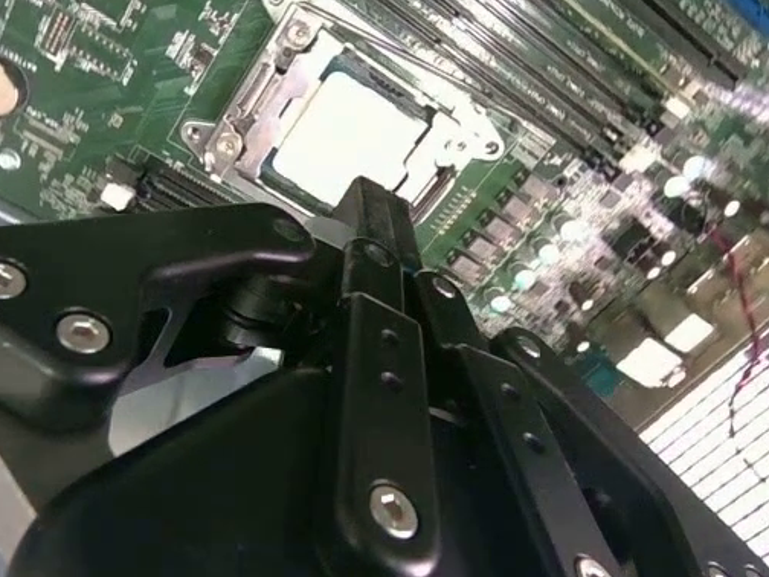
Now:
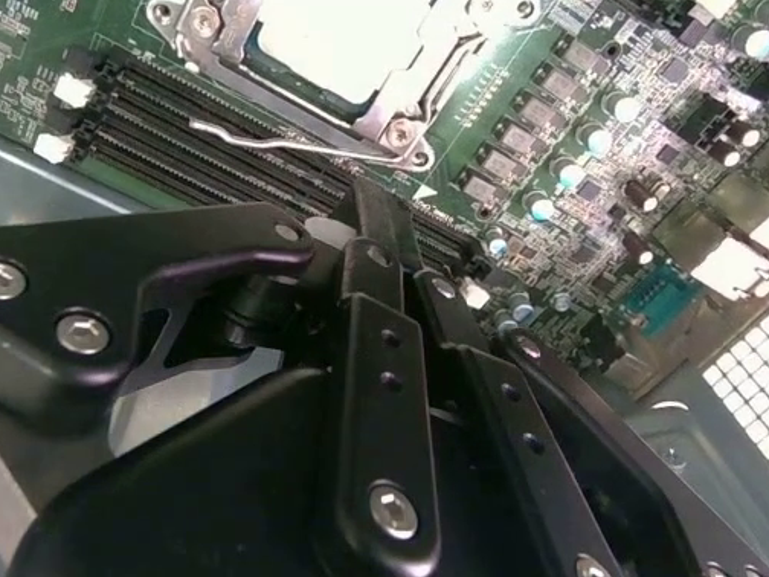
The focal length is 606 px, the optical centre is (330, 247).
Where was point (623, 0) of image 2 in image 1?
[569, 146]
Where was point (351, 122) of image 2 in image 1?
hidden
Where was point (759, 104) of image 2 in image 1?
[675, 230]
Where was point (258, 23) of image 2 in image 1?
[274, 149]
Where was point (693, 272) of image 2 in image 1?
[619, 362]
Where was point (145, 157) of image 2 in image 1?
hidden
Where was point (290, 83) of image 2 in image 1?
[295, 193]
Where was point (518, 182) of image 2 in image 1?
[480, 279]
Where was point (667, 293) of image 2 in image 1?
[601, 374]
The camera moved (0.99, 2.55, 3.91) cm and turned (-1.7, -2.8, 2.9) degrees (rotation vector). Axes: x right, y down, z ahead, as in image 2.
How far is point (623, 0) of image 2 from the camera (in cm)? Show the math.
Same point in image 1: (569, 146)
Lens distortion: small
With the camera's turn undone = (569, 146) rotated by (1.7, 2.8, -2.9) degrees = (599, 112)
Parallax in y = 112 - 0 = 112 px
Pixels from centre = 112 - 247 = -135 px
Depth = (focal length * move down - pixels from centre * move ahead) / parallax = (606 * 2.55 - (-135) * 3.91) / 112 = (1545.3 - (-527.85)) / 112 = 2073.15 / 112 = 18.5 cm
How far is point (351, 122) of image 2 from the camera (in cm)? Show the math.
Same point in image 1: hidden, so can't triangulate
Estimated depth: about 19.8 cm
